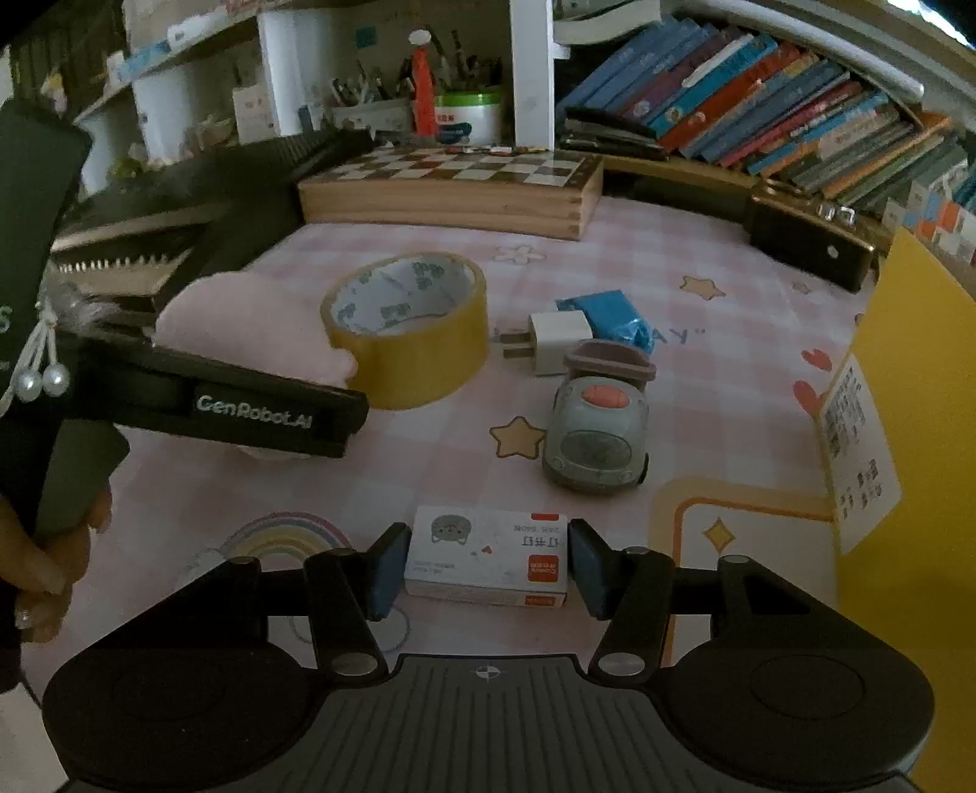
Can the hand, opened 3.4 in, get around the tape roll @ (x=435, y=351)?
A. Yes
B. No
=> A.
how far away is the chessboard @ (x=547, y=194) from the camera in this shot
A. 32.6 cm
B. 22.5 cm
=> A.
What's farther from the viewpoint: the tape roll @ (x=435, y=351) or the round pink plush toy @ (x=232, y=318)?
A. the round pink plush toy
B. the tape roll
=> B.
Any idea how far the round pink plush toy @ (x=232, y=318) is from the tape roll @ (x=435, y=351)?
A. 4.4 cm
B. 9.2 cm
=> B.
